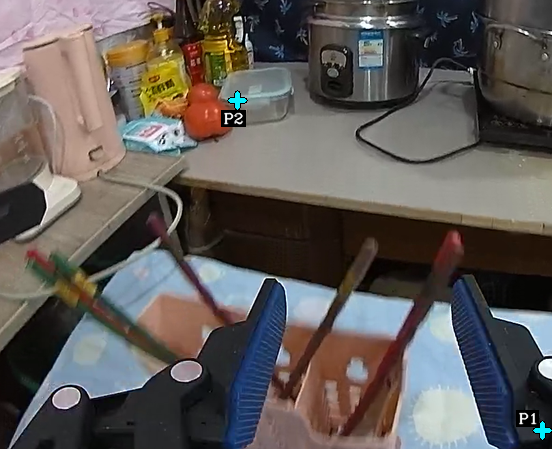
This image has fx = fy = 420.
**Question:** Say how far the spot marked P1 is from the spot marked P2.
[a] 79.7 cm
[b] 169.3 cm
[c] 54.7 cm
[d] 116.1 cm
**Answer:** a

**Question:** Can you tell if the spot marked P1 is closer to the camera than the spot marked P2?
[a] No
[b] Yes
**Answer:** b

